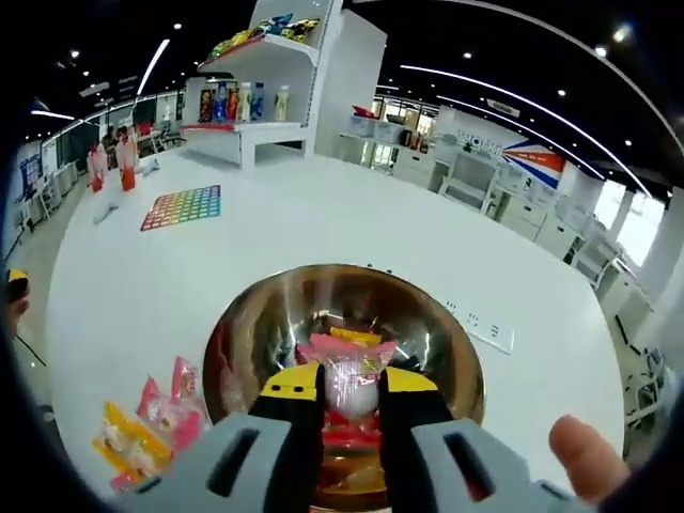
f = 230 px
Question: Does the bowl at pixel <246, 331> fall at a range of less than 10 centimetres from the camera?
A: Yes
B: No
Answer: B

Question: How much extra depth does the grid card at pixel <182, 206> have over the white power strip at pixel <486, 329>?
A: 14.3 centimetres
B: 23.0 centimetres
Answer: A

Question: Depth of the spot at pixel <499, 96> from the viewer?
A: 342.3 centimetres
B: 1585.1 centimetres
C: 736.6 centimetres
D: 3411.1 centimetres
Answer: A

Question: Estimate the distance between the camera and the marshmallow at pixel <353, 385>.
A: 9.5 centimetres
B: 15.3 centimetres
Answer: A

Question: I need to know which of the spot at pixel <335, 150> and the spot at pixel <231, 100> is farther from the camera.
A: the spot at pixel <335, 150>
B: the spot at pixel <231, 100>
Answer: A

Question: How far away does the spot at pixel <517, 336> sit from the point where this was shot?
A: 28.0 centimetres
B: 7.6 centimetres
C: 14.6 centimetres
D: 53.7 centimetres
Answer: A

